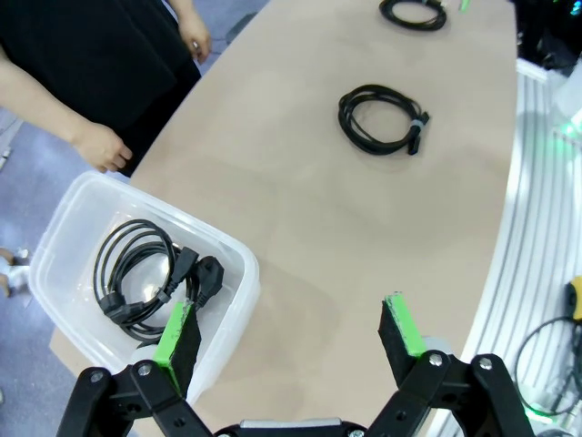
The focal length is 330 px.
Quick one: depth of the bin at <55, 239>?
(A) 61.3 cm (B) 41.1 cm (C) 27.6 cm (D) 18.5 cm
B
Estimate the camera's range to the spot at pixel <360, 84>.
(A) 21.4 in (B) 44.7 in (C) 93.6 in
A
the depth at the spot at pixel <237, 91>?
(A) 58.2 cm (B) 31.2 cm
A
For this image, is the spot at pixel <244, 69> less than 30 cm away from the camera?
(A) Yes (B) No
B
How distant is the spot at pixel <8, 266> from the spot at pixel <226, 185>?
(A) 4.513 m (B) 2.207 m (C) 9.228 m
B
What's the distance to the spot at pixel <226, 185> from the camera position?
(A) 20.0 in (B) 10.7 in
A
